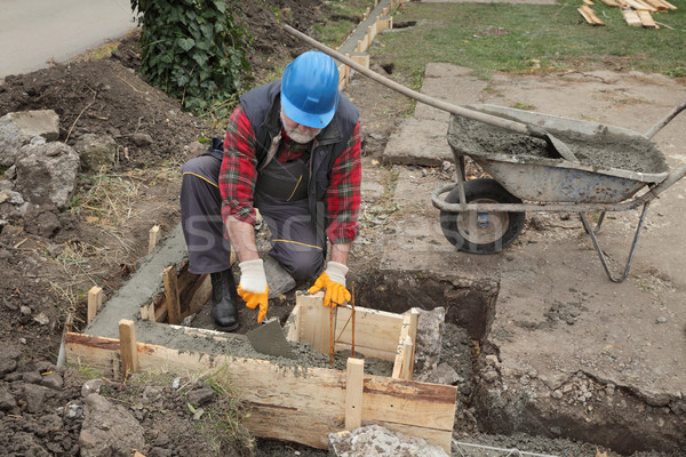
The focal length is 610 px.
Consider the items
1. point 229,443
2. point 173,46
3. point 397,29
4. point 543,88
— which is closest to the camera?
point 229,443

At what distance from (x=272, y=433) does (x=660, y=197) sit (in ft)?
12.2

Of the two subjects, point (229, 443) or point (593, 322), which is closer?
point (229, 443)

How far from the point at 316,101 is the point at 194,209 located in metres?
1.08

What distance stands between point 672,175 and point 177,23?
4.47 metres

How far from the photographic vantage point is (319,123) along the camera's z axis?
9.78 ft

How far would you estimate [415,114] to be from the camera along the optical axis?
257 inches

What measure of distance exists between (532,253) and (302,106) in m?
2.04

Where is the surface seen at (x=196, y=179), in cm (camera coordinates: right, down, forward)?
(-83, -28, 348)

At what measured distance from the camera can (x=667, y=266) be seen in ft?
12.9

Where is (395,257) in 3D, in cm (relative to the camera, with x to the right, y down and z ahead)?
(35, 19, 410)

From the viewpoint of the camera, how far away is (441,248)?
13.8ft

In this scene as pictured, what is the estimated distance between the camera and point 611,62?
355 inches

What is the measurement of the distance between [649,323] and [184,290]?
271 cm

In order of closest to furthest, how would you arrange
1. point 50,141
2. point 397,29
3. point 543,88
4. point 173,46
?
point 50,141 → point 173,46 → point 543,88 → point 397,29

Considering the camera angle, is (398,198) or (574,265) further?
(398,198)

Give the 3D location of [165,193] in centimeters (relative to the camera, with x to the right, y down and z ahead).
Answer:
(-139, -27, 479)

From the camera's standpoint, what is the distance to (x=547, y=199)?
3.75 meters

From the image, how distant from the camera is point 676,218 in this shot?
453cm

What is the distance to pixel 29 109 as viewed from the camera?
5.09 metres

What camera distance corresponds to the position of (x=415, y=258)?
4078mm

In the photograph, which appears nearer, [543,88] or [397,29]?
[543,88]

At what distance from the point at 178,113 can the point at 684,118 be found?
5.24m
